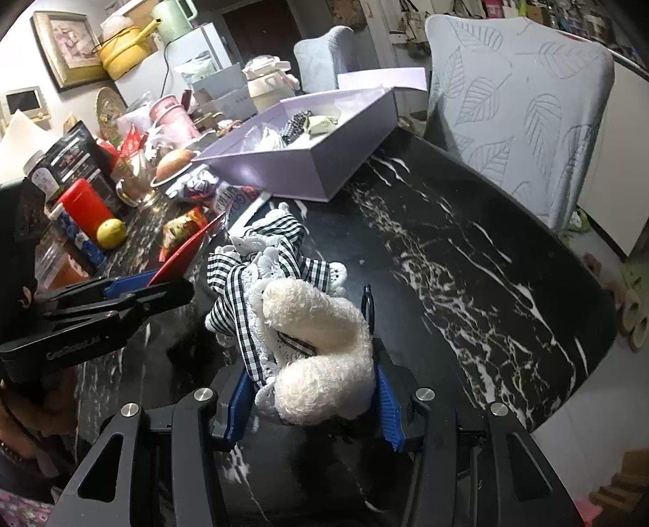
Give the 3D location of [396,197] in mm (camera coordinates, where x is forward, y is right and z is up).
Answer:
(225, 65, 60)

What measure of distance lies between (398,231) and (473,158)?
1.263 ft

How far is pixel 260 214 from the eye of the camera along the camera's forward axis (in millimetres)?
268

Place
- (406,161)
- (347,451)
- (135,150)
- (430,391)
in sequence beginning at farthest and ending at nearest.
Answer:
(135,150) → (406,161) → (347,451) → (430,391)

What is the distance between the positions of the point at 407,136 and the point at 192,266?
309mm

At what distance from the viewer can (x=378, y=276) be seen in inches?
6.86

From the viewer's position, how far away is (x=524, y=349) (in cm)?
11.0

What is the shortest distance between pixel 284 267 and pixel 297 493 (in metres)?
0.117

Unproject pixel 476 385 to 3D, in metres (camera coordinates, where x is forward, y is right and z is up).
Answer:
(0.109, 0.081, -0.063)

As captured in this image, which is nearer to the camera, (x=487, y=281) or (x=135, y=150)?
(x=487, y=281)

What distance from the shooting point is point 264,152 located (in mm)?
237

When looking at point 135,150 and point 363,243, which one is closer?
point 363,243

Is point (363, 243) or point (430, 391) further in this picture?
point (363, 243)

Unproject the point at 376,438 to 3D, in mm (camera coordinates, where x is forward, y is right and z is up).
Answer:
(107, 27, -87)

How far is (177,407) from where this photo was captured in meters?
0.063

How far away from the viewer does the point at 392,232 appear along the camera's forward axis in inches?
7.77

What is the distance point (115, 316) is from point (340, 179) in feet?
0.738

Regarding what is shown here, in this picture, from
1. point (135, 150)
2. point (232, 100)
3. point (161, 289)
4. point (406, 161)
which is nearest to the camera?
point (161, 289)

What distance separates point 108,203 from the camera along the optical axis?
1.381ft

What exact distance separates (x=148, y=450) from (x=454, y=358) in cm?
14.5

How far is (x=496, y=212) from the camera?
182mm

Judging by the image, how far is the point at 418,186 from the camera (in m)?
0.229

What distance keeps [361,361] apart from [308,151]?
7.07 inches
